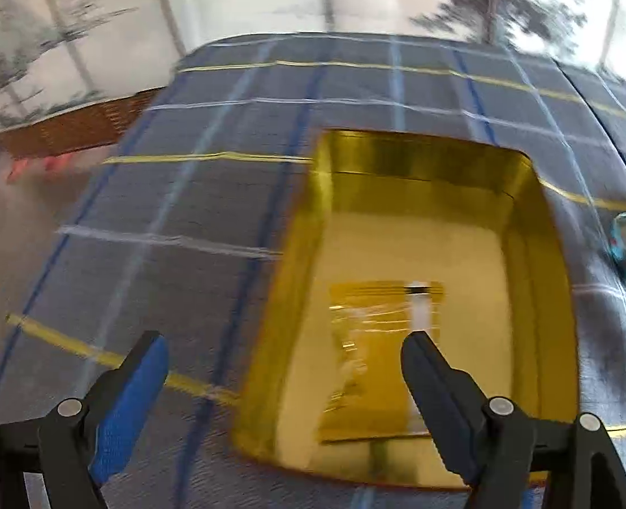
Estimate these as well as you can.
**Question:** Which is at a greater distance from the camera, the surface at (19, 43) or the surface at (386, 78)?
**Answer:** surface at (19, 43)

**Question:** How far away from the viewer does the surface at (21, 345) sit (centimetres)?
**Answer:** 22.3

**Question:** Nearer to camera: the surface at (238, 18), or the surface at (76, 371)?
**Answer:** surface at (76, 371)

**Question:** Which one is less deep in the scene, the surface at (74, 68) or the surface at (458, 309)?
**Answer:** surface at (458, 309)

